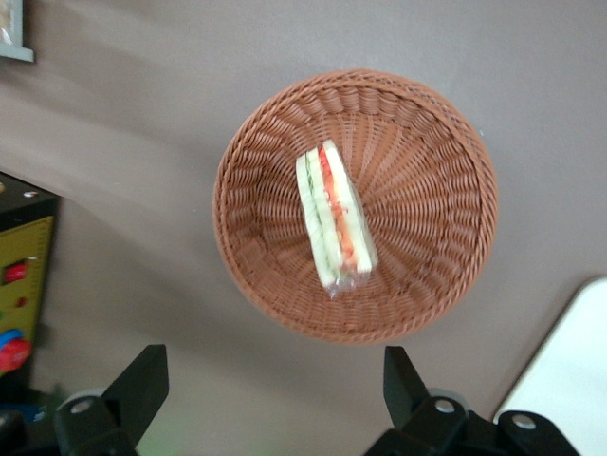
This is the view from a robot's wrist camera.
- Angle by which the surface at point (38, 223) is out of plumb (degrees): 3
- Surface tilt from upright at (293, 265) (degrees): 88
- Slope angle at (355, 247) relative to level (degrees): 38
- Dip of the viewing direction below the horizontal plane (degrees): 72
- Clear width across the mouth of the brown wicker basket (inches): 10.8
